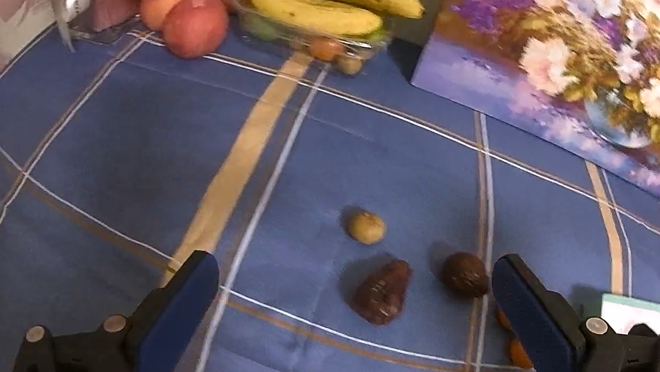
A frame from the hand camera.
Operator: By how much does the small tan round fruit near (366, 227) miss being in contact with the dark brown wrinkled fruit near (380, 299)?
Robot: 0.020 metres
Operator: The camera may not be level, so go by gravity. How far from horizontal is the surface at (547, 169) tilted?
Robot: 0°
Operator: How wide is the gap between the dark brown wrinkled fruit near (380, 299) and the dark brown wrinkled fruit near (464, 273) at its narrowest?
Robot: 0.029 metres
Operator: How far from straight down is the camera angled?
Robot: 33°
